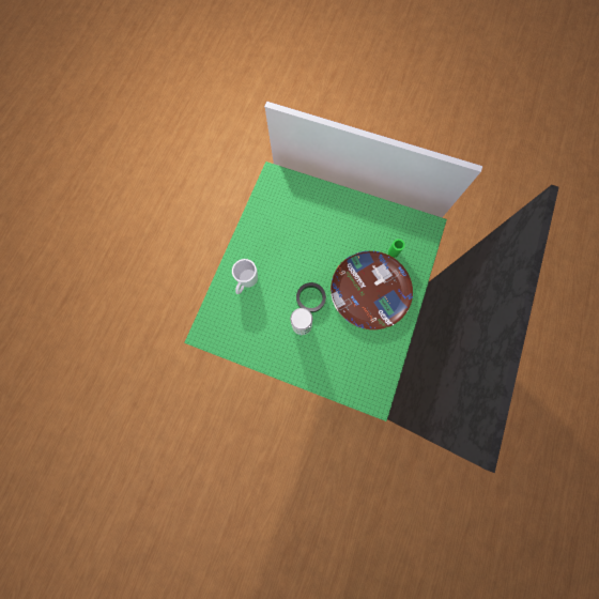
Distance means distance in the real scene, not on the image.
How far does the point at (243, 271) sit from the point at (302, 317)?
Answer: 0.296 m.
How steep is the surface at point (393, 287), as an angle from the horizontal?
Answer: 0 deg.
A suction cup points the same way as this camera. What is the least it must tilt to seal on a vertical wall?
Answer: 77 deg.
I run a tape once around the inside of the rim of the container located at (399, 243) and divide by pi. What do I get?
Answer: 0.030 m.
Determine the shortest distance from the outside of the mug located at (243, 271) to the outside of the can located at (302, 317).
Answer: 0.173 m.
